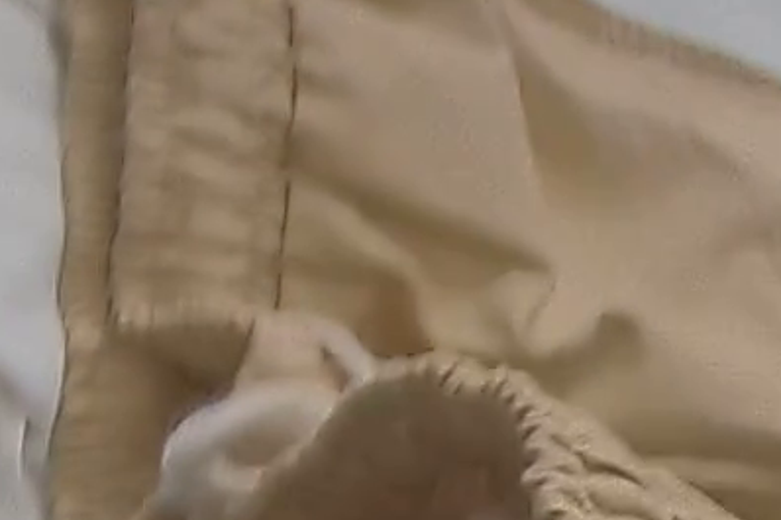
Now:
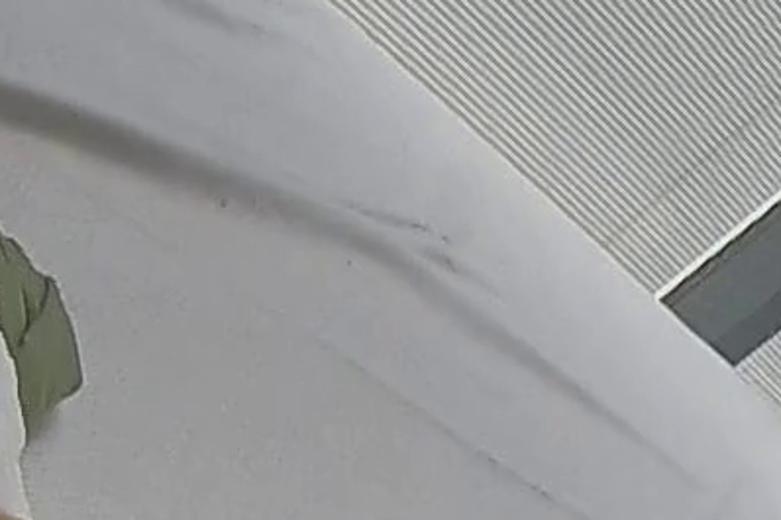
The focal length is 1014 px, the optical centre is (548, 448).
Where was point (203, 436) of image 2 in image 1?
out of view
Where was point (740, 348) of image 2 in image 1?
out of view
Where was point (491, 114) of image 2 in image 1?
out of view
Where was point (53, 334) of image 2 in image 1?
out of view
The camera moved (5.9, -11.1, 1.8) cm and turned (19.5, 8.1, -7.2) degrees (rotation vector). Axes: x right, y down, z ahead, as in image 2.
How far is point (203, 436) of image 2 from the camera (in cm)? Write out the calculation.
Same point in image 1: out of view, so can't triangulate
Depth by eye ≈ 40.5 cm
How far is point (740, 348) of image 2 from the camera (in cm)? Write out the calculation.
Same point in image 1: out of view, so can't triangulate
Depth by eye ≈ 151.6 cm
